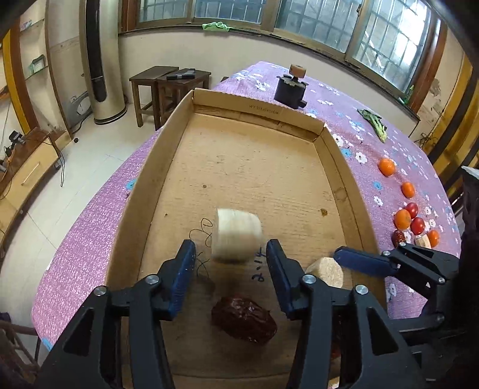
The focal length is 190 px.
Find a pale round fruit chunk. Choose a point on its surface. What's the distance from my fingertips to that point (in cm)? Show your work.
Where the fingertips would meet: at (230, 244), depth: about 13.1 cm
Pale round fruit chunk: at (236, 236), depth: about 11.2 cm
Ahead = object depth - fingertip depth = 11.2 - 13.1 = -1.9 cm
Right of the fingertips: about 0.4 cm
Down from the fingertips: about -1.0 cm
Straight-line distance = sqrt(ahead^2 + right^2 + down^2) = sqrt((-1.9)^2 + 0.4^2 + (-1.0)^2) = 2.2 cm
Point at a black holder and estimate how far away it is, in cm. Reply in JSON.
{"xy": [290, 88], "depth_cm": 30.5}
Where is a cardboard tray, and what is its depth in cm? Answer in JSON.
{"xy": [176, 125], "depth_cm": 18.4}
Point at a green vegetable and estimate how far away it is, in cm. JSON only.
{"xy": [374, 122], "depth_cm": 40.0}
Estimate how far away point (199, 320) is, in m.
0.104
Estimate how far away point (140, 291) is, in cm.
6.7
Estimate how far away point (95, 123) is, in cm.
141.5
